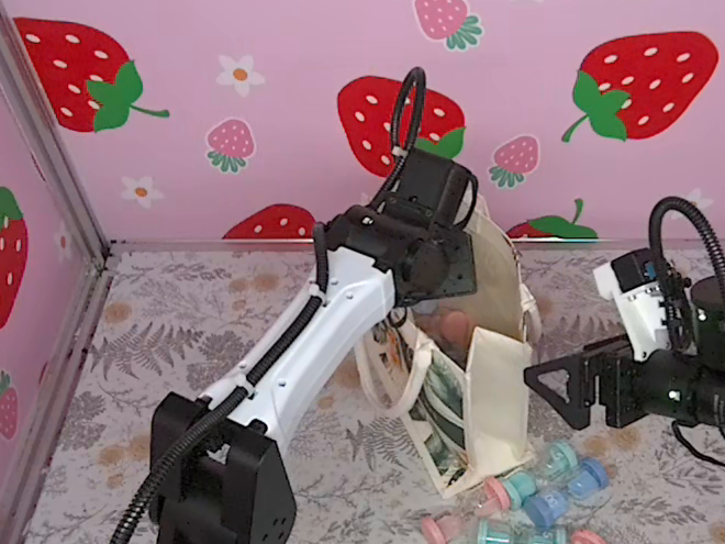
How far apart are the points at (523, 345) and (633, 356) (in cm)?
15.0
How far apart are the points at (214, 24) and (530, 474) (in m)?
0.68
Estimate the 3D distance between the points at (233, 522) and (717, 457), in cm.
66.9
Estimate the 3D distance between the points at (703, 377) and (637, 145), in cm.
58.0
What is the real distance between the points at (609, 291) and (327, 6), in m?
0.53
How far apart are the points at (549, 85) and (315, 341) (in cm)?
62.3
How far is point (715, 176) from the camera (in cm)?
118.4
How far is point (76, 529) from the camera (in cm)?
94.5
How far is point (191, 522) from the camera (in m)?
0.57
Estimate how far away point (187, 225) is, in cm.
125.3
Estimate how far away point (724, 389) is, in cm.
63.7
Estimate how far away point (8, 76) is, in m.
1.00
